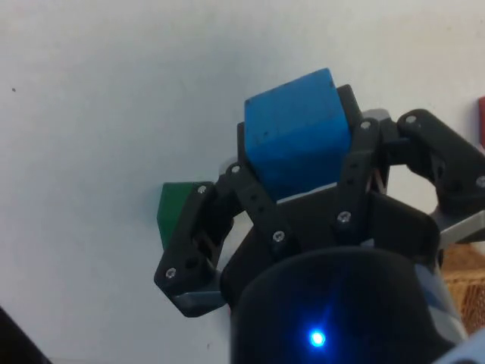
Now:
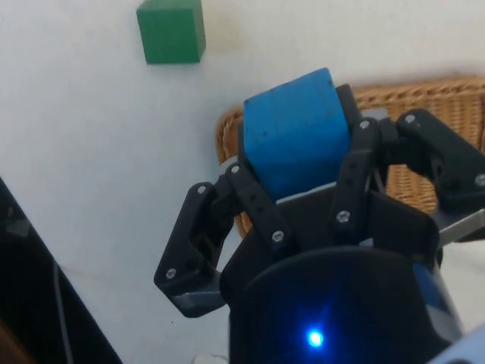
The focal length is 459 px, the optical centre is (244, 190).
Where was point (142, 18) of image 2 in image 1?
[161, 226]
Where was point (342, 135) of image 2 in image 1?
moved
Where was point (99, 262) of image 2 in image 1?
out of view
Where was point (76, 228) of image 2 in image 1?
[80, 351]
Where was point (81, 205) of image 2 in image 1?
[86, 334]
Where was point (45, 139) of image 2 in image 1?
[51, 287]
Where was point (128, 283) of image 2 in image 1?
out of view
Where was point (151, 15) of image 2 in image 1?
[171, 224]
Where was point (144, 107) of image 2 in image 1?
[153, 263]
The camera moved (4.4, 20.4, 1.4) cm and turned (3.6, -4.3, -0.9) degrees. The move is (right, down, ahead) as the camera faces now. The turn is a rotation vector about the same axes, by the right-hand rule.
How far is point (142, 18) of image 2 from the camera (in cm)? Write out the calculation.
Match in image 1: (161, 226)
Lens distortion: small
Corrected for the turn = (161, 226) rotated by (-3.6, 4.3, 0.9) degrees = (195, 254)
Shift in y = 254 - 18 = 236 px
Pixels from centre = 254 - 190 = 64 px
Depth = (focal length × move down - pixels from centre × move ahead) / shift = (459 × 20.4 - 64 × 1.4) / 236 = (9363.6 - 89.6) / 236 = 9274 / 236 = 39.3 cm
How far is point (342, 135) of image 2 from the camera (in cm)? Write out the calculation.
Match in image 1: it moved, so can't triangulate
Depth ≈ 17.7 cm
